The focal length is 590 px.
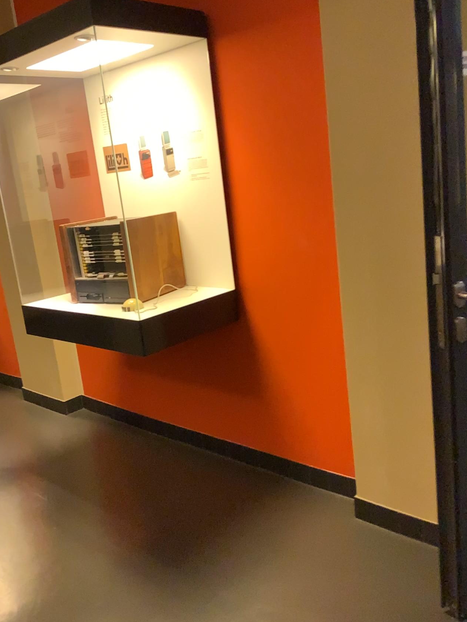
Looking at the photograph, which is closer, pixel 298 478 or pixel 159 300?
pixel 159 300

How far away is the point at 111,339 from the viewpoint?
246cm

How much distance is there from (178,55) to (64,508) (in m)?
2.12

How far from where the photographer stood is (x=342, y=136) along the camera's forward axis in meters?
2.06

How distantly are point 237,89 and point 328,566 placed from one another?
192cm

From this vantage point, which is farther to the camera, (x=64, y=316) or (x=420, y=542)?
(x=64, y=316)

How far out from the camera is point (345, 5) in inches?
75.8

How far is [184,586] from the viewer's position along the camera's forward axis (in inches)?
83.8

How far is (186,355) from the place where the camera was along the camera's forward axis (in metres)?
3.09

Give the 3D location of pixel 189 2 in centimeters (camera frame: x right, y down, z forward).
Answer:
(-19, -133, 253)

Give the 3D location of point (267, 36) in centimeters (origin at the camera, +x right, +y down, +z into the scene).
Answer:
(13, -108, 229)

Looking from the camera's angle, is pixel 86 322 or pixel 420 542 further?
pixel 86 322

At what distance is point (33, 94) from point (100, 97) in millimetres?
753

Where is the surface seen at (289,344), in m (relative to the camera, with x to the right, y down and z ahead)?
(0.25, 0.15, 2.61)

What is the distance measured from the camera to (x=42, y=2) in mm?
3151

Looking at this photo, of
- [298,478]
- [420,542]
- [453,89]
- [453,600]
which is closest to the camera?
[453,89]

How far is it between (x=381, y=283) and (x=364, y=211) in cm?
26

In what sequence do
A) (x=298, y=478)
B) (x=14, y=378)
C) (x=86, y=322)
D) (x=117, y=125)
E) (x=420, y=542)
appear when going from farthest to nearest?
(x=14, y=378) → (x=117, y=125) → (x=298, y=478) → (x=86, y=322) → (x=420, y=542)

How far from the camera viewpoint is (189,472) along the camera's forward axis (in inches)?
116

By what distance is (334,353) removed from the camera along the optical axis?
2.47 m

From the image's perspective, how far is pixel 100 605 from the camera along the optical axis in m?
2.08

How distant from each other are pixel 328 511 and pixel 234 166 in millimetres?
1532

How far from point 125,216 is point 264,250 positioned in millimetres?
685
